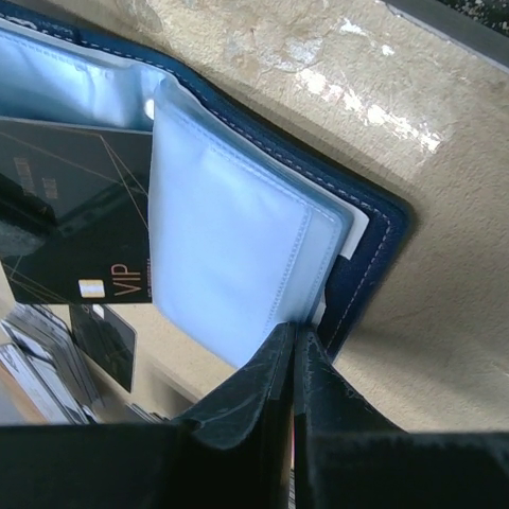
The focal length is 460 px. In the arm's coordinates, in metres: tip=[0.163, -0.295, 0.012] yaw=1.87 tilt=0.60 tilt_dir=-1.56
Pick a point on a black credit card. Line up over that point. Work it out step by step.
Black credit card: at (76, 249)
Where the gripper would land: (307, 321)
Error right in the picture ≈ -0.076 m
Error up in the picture ≈ 0.016 m
Picture right, in the arm's axes = (cos(yaw), sin(yaw)) = (cos(1.87), sin(1.87)) = (-0.295, 0.956)
Picture up, in the arm's axes = (-sin(yaw), cos(yaw)) = (-0.956, -0.295)
Move = error right * picture right + error up * picture up = -0.076 * (-0.295, 0.956) + 0.016 * (-0.956, -0.295) = (0.007, -0.077) m
New position = tip + move = (0.163, -0.295) + (0.007, -0.077) = (0.170, -0.372) m
Length of the move = sqrt(0.007^2 + (-0.077)^2) = 0.077 m
Lined up before moving (within 0.02 m)? 0.077 >= 0.02, so no
